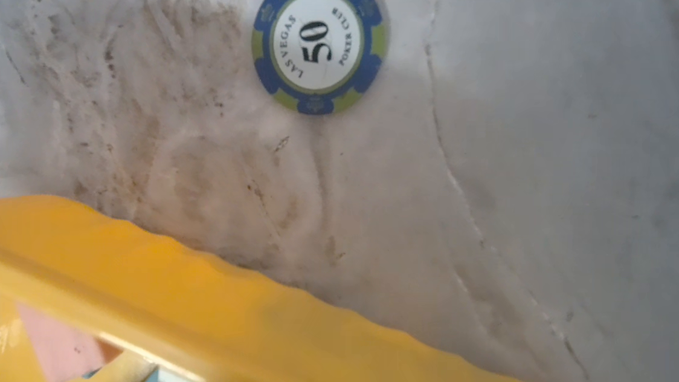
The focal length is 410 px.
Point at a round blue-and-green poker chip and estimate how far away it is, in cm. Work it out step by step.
Position in the image: (320, 24)
Edges: (252, 39), (388, 39)
Apparent span = 388 − 252 = 136 px
Real span ≈ 4.0 cm
Depth = focal length × real span ÷ apparent span = 410 × 4.0 ÷ 136 = 12.1 cm
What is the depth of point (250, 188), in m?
0.133
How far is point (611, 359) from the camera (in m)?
0.115
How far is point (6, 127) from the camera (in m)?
0.151
